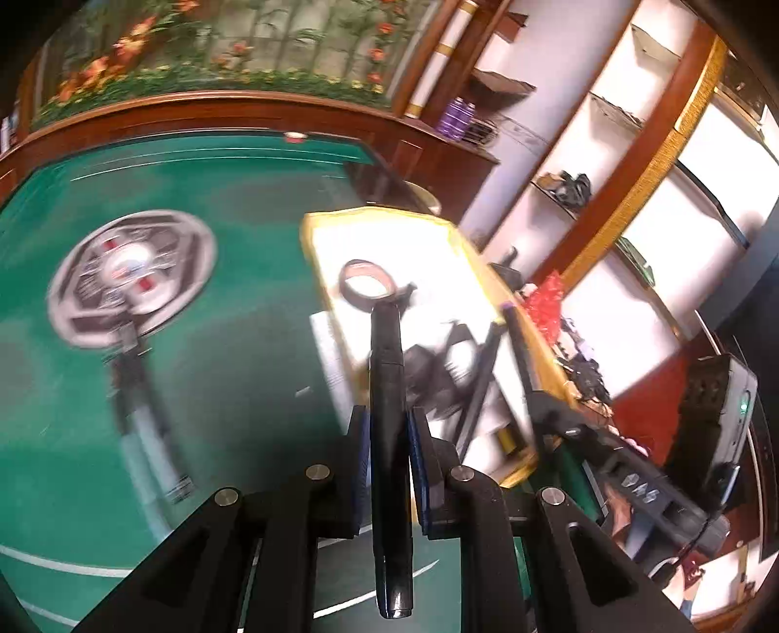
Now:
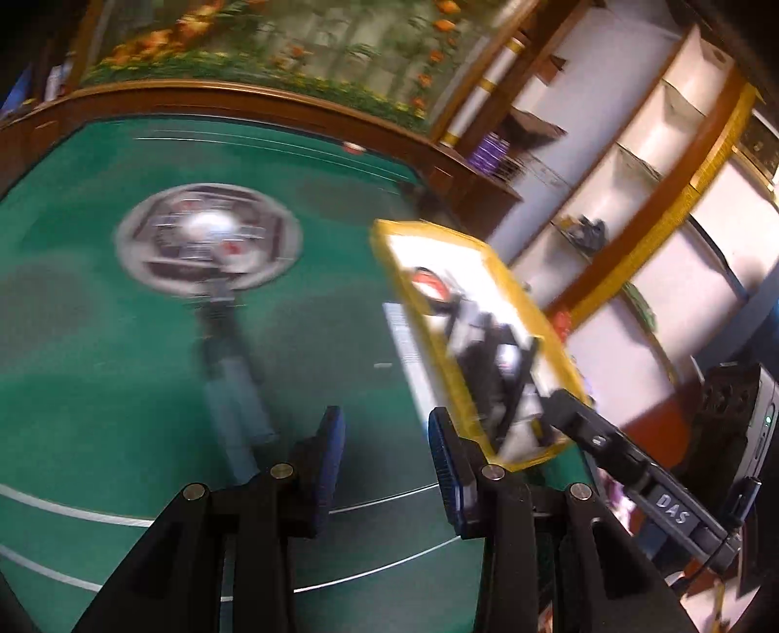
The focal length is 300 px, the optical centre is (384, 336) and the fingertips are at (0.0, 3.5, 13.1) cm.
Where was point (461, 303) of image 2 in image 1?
[411, 296]
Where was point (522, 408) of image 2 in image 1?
[483, 419]
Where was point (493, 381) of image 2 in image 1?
[445, 391]
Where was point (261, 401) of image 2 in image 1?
[168, 452]
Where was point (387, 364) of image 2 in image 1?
[310, 390]
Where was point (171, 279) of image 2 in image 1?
[91, 332]
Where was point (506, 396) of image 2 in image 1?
[462, 406]
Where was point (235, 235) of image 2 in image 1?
[149, 269]
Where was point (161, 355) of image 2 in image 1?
[84, 415]
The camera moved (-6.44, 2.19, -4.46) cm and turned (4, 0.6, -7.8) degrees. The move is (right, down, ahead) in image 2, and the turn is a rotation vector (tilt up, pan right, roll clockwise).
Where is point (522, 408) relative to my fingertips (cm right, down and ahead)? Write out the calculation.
Match in image 1: (483, 419)
Lens distortion: too large to triangulate
Depth ≈ 24.6 cm
Right of the camera ≈ 12.5 cm
Down from the camera ≈ 6.5 cm
Offset = (right, down, depth) − fingertips = (12.5, 6.5, 24.6) − (0.0, 3.5, 13.1) = (12.5, 3.0, 11.5) cm
Between the fingers? no
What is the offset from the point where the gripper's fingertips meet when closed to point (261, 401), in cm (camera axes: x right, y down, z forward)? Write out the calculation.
Match in image 1: (168, 452)
Lens distortion: too large to triangulate
Depth ≈ 18.3 cm
Right of the camera ≈ -8.1 cm
Down from the camera ≈ 4.3 cm
Offset = (right, down, depth) − fingertips = (-8.1, 4.3, 18.3) − (0.0, 3.5, 13.1) = (-8.1, 0.8, 5.2) cm
Between the fingers? no
